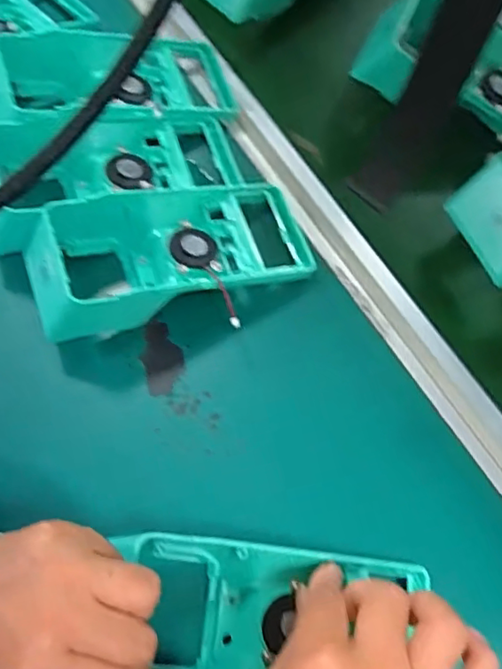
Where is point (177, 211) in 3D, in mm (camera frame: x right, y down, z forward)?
(-51, -83, 423)

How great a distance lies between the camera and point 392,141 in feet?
1.587

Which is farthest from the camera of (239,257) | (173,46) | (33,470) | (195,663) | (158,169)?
(173,46)

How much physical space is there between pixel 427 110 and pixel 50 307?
0.318 m

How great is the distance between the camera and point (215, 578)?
0.321 metres

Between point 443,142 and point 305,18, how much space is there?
172 millimetres

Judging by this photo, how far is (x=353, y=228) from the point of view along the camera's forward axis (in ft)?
1.519

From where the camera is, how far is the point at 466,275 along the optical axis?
426 mm

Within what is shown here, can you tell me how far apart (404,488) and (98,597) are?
0.197 m

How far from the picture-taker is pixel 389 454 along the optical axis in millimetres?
357

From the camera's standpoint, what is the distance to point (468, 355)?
1.323 ft

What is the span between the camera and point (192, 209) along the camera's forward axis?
1.401 feet

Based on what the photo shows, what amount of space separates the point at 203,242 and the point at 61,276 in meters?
0.104

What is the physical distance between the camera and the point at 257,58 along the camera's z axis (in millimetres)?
555

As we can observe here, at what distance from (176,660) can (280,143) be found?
1.301 ft

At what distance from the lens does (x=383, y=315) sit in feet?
1.367

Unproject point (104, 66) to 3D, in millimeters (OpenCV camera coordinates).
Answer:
(-114, -204, 487)

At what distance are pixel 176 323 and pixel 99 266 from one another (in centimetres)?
7.5

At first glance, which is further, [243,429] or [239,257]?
[239,257]

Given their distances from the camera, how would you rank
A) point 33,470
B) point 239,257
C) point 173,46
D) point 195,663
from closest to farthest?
point 195,663 < point 33,470 < point 239,257 < point 173,46

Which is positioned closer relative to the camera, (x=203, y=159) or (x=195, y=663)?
(x=195, y=663)

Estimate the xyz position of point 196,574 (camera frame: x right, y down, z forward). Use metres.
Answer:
(-0.033, 0.145, 0.325)
